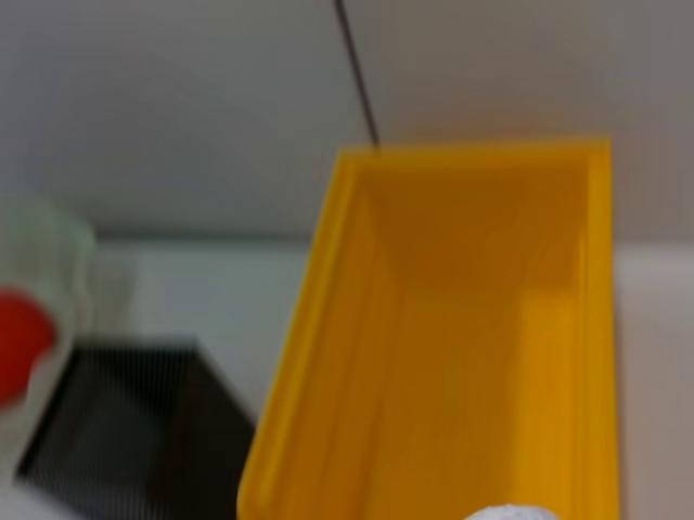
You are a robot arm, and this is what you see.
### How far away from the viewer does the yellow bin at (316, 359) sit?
about 31.6 centimeters

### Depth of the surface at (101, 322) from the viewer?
about 48.3 centimeters

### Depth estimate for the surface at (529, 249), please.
about 38.8 centimeters

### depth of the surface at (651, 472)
about 33.5 centimeters

